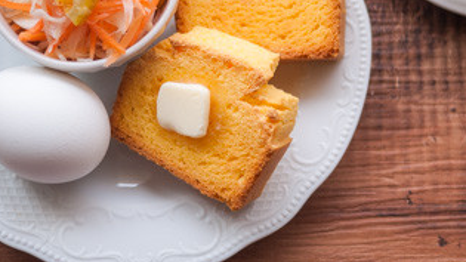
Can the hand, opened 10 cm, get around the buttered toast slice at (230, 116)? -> Yep.
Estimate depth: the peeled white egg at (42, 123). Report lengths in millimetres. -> 354 mm.
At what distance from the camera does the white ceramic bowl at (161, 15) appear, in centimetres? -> 36.5 cm.
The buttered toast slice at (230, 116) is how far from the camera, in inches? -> 14.6 in.
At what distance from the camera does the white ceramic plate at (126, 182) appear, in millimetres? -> 388 mm.
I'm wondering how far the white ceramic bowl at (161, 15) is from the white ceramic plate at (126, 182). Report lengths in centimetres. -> 7.3 cm.
